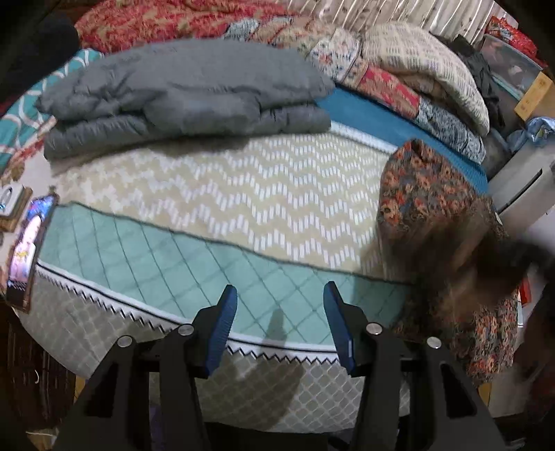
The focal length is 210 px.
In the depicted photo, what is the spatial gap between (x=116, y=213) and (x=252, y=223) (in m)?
0.145

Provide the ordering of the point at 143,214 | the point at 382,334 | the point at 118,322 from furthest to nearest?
1. the point at 143,214
2. the point at 118,322
3. the point at 382,334

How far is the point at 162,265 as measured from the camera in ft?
0.545

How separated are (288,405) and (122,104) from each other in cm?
36.2

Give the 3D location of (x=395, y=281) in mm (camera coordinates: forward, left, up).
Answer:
(219, -141, -57)

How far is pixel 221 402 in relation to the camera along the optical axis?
0.122 metres

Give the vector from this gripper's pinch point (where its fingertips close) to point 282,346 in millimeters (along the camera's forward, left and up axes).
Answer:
(28, -6, -58)

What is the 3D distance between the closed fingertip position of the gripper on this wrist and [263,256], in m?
0.067

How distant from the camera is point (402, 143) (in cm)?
43.8

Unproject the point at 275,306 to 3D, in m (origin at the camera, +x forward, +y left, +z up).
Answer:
(0.175, 0.000, -0.062)

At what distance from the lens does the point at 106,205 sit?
0.175m

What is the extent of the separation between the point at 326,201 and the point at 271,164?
0.271ft

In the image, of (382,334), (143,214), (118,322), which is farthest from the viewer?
(143,214)

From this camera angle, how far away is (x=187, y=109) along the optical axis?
0.196 metres

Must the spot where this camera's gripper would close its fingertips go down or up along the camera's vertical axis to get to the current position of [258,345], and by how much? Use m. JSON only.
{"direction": "down", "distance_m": 0.055}

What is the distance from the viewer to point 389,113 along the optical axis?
0.544 metres

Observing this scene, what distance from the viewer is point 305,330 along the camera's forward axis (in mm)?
169

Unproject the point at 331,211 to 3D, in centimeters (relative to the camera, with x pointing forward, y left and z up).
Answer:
(24.6, -6.7, 2.6)

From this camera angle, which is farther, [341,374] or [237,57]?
[237,57]

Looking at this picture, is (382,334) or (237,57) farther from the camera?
(237,57)

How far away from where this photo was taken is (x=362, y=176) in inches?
11.93

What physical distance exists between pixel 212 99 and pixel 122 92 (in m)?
0.125

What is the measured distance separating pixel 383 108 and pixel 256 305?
70.7 centimetres

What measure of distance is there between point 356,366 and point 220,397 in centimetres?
12.2

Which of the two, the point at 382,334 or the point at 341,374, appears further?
the point at 341,374

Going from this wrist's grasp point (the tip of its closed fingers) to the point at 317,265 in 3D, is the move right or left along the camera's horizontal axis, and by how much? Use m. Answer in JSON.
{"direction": "right", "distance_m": 0.041}

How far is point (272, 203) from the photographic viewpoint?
22.8 centimetres
